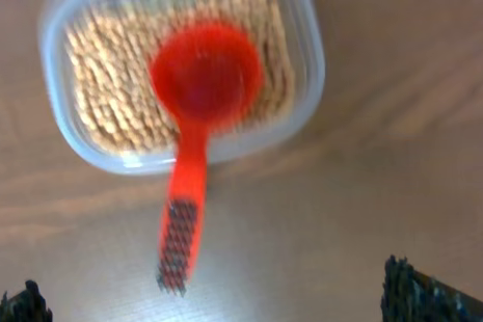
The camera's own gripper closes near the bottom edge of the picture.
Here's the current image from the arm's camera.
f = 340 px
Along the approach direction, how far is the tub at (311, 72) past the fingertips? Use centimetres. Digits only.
13.1

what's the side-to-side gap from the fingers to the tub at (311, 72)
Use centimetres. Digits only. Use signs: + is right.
+6.1

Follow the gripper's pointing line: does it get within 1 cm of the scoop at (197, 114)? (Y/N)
N

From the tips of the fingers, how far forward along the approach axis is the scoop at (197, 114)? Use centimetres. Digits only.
13.2

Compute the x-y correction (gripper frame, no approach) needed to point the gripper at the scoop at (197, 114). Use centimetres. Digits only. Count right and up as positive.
(-0.4, +2.5)

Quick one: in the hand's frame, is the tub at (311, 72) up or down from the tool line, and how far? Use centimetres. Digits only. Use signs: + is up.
+5.0

